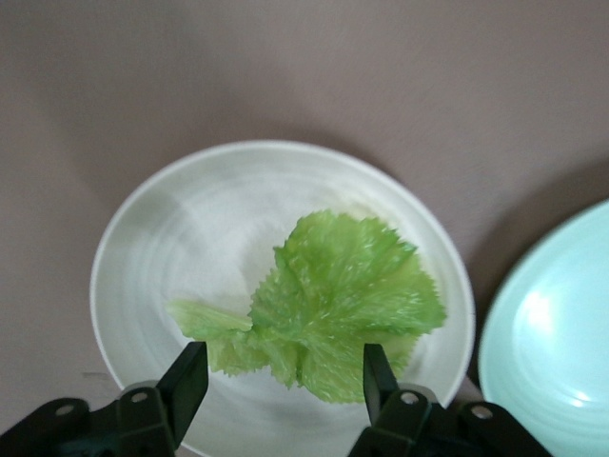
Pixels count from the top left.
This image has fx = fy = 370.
Does the beige plate at <181, 238> or the lettuce at <333, 299> sit farther from the camera? Tell me briefly.
Answer:
The beige plate sits farther back.
Depth estimate for point <500, 322>, please. Tell me briefly.
Answer:
Point <500, 322> sits about 21.5 cm away.
At what distance from the camera does point <401, 279> appear? Tell me briefly.
Answer:
About 18.9 cm.
Which of point <484, 255> and point <385, 392> is the camera farther from? Tell me briefly.
Answer:
Point <484, 255>, I'd say.
